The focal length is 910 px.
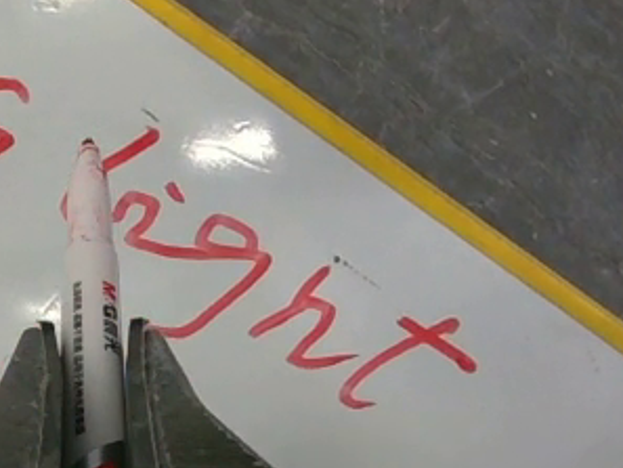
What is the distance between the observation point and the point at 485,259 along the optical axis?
0.805 ft

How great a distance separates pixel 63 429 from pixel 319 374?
0.550 ft

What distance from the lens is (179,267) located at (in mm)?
255

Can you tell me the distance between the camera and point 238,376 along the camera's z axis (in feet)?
0.87

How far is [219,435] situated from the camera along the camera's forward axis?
0.10m

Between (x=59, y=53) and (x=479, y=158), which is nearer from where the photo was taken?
(x=59, y=53)

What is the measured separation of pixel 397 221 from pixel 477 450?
0.07 metres

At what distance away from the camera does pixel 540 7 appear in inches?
20.07

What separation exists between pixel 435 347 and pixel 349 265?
0.03m

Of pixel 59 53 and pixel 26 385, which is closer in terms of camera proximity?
pixel 26 385

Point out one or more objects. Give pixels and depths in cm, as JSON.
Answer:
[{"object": "white marker pen", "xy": [93, 254], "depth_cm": 15.2}]

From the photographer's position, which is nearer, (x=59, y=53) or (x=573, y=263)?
(x=59, y=53)

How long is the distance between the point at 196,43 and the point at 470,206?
0.26 metres

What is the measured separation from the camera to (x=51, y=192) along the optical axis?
25.2 cm

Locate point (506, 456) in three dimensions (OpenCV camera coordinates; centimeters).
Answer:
(5.1, 6.1, 26.4)

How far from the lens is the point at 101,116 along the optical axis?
0.24m

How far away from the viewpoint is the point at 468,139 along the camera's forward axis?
481 millimetres

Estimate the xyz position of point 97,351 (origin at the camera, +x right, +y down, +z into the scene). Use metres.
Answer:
(-0.029, 0.016, 0.122)
